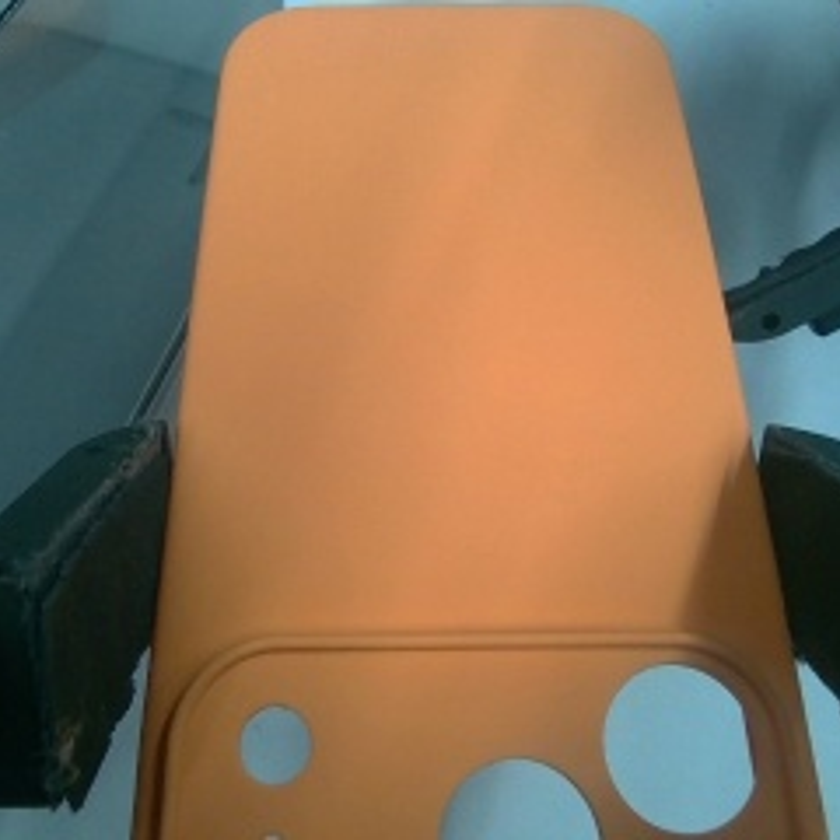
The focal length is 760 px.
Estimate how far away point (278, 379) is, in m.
0.091
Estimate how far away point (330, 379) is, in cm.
9.0
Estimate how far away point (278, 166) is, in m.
0.103
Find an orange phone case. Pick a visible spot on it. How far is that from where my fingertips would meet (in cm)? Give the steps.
Where the fingertips would meet: at (460, 471), depth ≈ 11.4 cm
Orange phone case: at (470, 540), depth ≈ 8.3 cm
Ahead = object depth - fingertip depth = 8.3 - 11.4 = -3.1 cm
Right of the fingertips ≈ -0.1 cm
Down from the fingertips ≈ 0.6 cm
Distance = sqrt(ahead^2 + right^2 + down^2) = sqrt((-3.1)^2 + (-0.1)^2 + 0.6^2) = 3.2 cm
